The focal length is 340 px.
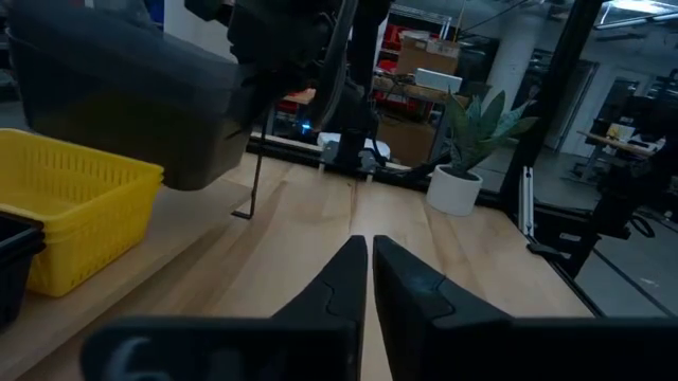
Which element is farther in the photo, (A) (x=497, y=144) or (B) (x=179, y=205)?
(A) (x=497, y=144)

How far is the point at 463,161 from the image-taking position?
0.67 meters

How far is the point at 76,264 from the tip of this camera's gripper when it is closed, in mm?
229

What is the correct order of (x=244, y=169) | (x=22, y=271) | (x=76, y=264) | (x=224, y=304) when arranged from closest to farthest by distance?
(x=22, y=271), (x=76, y=264), (x=224, y=304), (x=244, y=169)

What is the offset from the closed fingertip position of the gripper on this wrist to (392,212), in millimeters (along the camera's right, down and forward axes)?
(83, 12, 520)

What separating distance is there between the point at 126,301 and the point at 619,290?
112.82 inches

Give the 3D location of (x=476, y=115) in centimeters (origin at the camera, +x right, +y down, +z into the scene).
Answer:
(24.7, -14.6, 62.8)

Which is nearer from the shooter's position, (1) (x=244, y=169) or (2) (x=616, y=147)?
(1) (x=244, y=169)

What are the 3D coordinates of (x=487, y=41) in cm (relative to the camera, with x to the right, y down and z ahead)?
(179.7, -188.4, 418.1)

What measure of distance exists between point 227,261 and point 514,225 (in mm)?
571

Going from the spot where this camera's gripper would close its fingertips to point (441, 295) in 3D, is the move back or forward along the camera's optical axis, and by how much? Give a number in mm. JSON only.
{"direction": "back", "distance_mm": 43}

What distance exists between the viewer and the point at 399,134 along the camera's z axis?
2.54 metres

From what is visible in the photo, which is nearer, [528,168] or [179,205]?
[179,205]

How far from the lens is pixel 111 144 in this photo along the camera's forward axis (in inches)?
12.48

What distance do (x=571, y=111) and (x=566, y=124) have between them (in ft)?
0.56

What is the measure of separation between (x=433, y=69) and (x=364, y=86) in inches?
77.51

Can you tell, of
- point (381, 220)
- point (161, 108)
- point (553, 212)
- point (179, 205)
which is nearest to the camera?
point (161, 108)

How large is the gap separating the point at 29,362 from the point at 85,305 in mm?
42

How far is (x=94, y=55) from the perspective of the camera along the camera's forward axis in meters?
0.27

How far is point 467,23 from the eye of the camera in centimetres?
416.2

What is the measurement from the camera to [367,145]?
2.713ft

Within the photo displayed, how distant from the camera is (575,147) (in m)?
4.47

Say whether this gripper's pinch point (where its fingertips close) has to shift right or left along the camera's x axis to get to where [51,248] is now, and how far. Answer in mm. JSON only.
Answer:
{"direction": "left", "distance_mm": 189}

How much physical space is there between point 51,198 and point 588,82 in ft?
17.90

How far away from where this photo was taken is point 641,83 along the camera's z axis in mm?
4172

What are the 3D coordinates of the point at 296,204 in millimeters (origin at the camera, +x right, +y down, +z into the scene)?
(-76, 16, 574)

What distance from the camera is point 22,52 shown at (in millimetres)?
272
